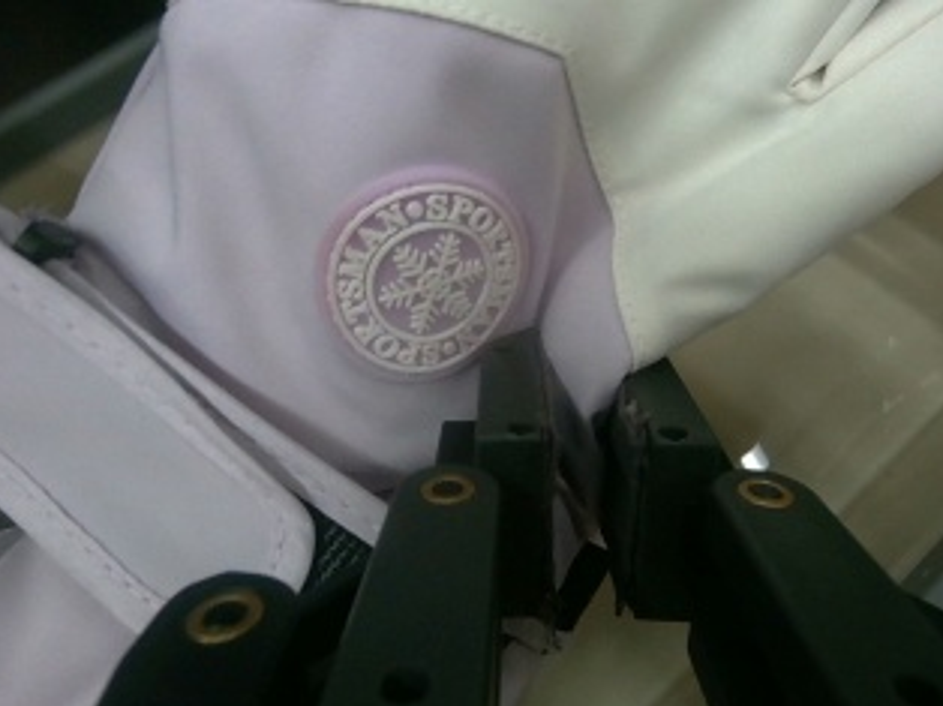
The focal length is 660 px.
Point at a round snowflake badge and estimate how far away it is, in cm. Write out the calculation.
Pixel: (427, 259)
Edge pixels: (328, 279), (521, 279)
Span in the image = 521 − 328 = 193 px
Physical span ≈ 2.5 cm
Distance = focal length × physical span / span in the image = 660 × 2.5 / 193 = 8.5 cm
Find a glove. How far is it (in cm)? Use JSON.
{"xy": [403, 178], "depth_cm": 8.0}
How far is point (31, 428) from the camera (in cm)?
7.9
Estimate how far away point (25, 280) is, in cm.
7.6
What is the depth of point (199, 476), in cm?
7.6
